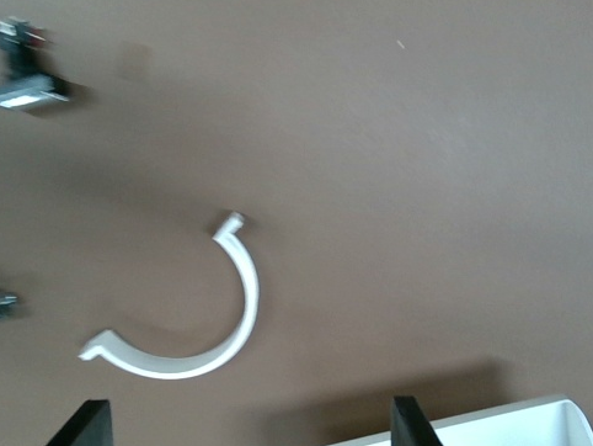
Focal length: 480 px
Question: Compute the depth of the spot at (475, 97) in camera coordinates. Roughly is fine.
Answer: 40 centimetres

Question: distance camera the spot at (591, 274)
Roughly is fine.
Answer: 45 centimetres

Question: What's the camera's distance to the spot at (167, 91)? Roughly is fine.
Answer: 39 centimetres

